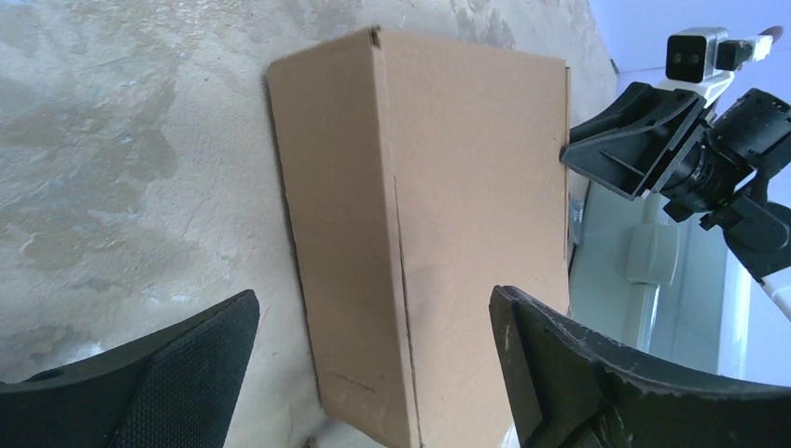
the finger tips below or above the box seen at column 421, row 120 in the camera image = below
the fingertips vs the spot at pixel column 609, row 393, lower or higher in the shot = higher
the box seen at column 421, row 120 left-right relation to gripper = right
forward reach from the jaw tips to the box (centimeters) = 6.5
